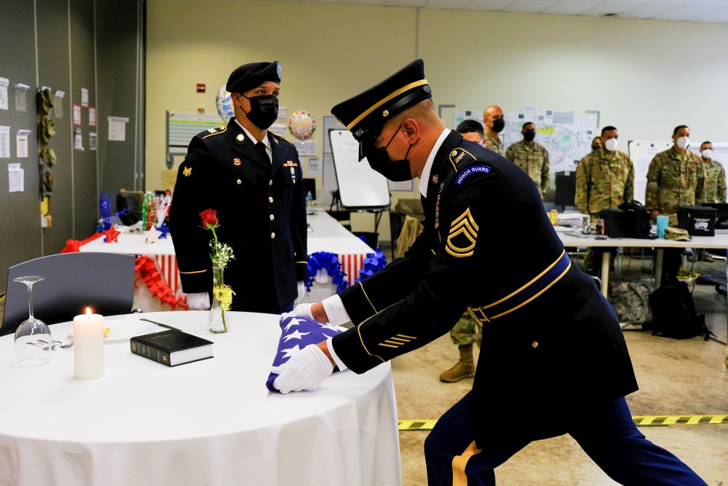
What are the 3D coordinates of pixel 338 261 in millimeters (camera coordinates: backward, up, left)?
(-3650, -103, 142)

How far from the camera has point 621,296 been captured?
5.23 metres

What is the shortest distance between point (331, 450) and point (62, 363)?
2.40 feet

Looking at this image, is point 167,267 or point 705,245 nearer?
point 167,267

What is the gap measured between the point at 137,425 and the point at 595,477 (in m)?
2.04

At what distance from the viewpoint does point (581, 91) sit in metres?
9.60

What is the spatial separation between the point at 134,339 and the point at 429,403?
2.07 m

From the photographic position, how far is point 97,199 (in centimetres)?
742

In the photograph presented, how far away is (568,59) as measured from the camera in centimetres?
952

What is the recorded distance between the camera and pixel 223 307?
1.87 meters

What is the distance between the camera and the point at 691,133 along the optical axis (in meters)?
9.83

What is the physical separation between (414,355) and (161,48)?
20.6ft

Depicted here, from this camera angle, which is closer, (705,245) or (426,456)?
(426,456)

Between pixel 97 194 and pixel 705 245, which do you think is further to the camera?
pixel 97 194

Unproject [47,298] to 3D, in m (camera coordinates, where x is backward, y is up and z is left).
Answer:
(-2.13, -0.18, 1.05)

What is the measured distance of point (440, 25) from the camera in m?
9.21

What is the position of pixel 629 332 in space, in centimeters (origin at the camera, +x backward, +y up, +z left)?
(-505, -70, -208)

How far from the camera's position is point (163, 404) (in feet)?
4.39

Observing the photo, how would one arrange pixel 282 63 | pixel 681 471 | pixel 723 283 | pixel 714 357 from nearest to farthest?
pixel 681 471 < pixel 714 357 < pixel 723 283 < pixel 282 63

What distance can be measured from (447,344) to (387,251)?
15.0 feet

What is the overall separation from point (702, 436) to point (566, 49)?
763 cm

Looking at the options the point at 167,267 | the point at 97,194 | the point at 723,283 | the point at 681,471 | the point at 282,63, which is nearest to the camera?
the point at 681,471

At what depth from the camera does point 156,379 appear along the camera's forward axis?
1490 mm
